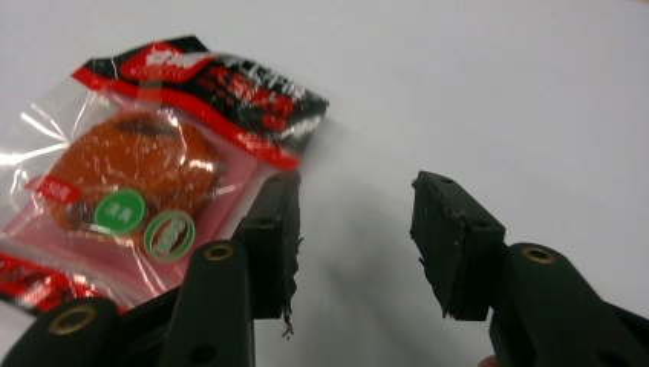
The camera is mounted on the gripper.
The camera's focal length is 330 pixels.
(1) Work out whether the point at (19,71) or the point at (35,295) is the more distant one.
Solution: the point at (19,71)
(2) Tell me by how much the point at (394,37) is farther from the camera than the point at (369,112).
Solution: 3.8 cm
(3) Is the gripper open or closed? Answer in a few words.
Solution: It is open.
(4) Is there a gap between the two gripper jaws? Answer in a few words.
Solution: Yes, there is.
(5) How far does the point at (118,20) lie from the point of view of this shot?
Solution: 20.8 cm
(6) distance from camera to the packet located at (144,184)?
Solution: 12.9 cm
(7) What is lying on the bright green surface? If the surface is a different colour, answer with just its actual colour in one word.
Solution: White
